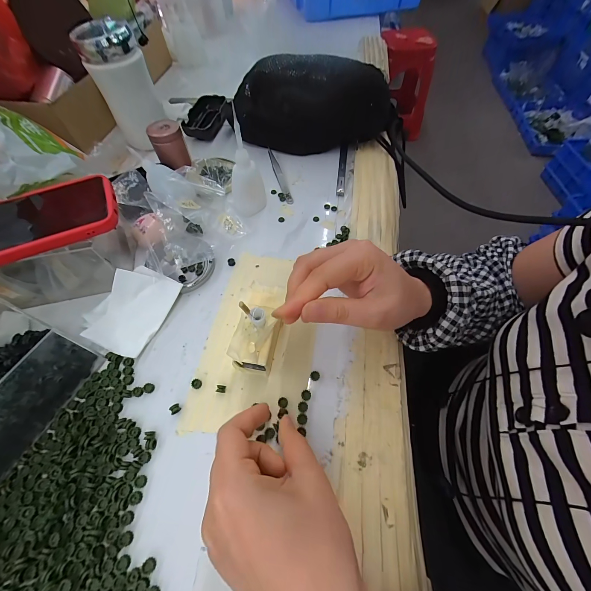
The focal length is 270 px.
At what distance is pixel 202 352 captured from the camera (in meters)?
0.268

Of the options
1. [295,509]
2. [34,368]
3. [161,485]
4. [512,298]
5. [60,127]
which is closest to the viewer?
[295,509]

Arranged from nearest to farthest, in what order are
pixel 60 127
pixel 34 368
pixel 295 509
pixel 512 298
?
pixel 295 509 < pixel 34 368 < pixel 512 298 < pixel 60 127

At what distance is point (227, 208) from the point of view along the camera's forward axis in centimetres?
37.3

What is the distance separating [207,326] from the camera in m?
0.283

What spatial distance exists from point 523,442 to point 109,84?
61.1 cm

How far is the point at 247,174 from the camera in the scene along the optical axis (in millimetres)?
323

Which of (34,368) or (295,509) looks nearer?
(295,509)

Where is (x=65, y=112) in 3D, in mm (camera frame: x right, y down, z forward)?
(-337, -269, 391)

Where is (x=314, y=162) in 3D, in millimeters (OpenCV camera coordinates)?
(31, -214, 429)

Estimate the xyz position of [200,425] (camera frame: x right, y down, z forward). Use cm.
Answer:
(-8.4, 11.4, 23.4)

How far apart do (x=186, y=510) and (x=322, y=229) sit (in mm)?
318

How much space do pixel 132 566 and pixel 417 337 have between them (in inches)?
11.32

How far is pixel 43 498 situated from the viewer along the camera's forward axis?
201 millimetres

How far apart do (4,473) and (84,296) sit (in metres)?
0.167

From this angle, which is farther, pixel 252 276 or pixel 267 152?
pixel 267 152

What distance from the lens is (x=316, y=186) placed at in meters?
0.394

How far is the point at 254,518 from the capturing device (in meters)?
0.133

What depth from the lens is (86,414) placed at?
0.234 m

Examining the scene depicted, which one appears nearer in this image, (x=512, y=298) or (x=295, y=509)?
(x=295, y=509)

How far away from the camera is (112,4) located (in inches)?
17.56

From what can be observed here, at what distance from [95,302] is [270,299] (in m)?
0.208

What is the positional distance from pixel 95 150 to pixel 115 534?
0.520 meters
